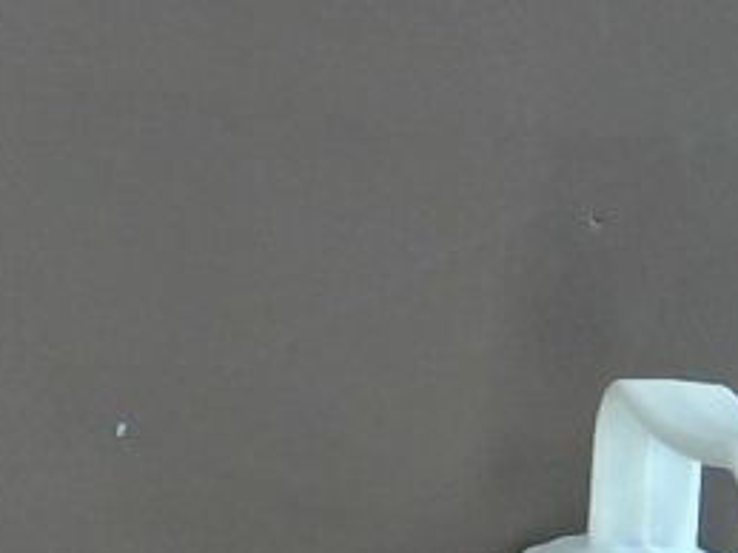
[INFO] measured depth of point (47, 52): 22.5 cm.
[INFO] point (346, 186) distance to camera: 23.1 cm.
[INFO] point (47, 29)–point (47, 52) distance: 0.4 cm.
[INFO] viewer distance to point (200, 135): 22.8 cm.
